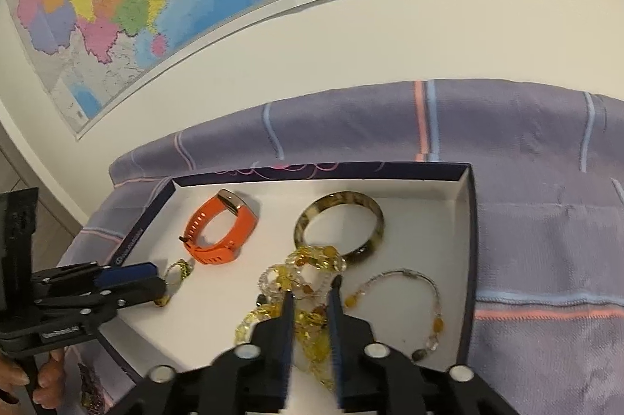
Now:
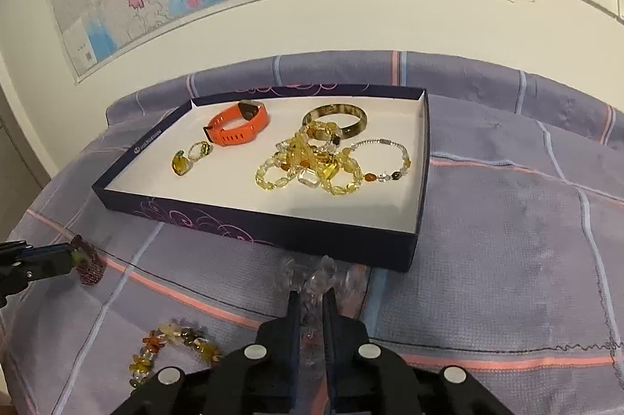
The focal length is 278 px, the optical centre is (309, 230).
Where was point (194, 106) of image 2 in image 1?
[177, 187]
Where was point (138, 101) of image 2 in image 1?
[134, 161]
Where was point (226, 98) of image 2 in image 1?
[207, 179]
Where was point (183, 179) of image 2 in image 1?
[164, 313]
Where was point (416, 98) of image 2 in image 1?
[456, 179]
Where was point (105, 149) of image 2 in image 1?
[103, 232]
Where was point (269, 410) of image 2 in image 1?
on the gripper
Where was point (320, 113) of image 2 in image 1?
[320, 207]
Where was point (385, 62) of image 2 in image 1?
[406, 102]
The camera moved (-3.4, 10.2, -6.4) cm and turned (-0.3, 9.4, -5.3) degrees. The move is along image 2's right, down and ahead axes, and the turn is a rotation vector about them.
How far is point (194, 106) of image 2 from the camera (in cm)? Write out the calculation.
Match in image 1: (177, 187)
Lens distortion: too large to triangulate
Depth ~ 32.7 cm
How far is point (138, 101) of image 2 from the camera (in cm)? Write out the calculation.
Match in image 1: (134, 161)
Lens distortion: too large to triangulate
Depth ~ 44.9 cm
